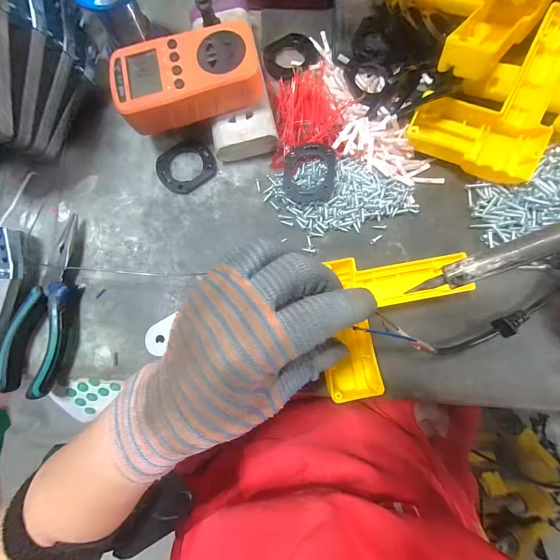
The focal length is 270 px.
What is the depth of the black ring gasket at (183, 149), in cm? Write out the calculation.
Edges: (161, 182), (211, 151)
Real size ≈ 6.1 cm
Size in pixels = √((211 − 161)² + (182 − 151)²) = 59 px
Distance = focal length × real size / size in pixels = 270 × 6.1 / 59 = 27.9 cm
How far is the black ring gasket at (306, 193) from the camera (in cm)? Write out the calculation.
Edges: (307, 144), (307, 203)
Real size ≈ 5.8 cm
Size in pixels = 203 − 144 = 59 px
Distance = focal length × real size / size in pixels = 270 × 5.8 / 59 = 26.5 cm
